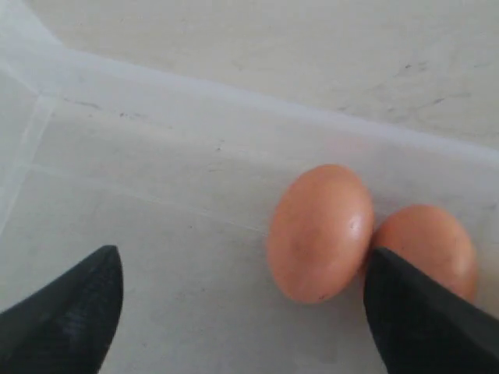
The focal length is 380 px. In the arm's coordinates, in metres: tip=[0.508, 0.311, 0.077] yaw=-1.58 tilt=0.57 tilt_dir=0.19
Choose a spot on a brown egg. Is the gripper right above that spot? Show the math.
Brown egg: pixel (321, 226)
Going straight down, the gripper lands at: (262, 265)
Gap right in the image ~ 0.026 m
Gap up in the image ~ 0.017 m
Image right, in the arm's axes = (cos(yaw), sin(yaw)) = (cos(-1.58), sin(-1.58)) = (-0.009, -1.000)
Image up, in the arm's axes = (-sin(yaw), cos(yaw)) = (1.000, -0.009)
Move = gap right * image right + gap up * image up = 0.026 * (-0.009, -1.000) + 0.017 * (1.000, -0.009) = (0.017, -0.026) m
New position = tip + move = (0.508, 0.311) + (0.017, -0.026) = (0.525, 0.285) m
Distance to move = sqrt(0.017**2 + (-0.026)**2) = 0.031 m
Lined up (within 0.02 m)? 0.031 >= 0.02, so no
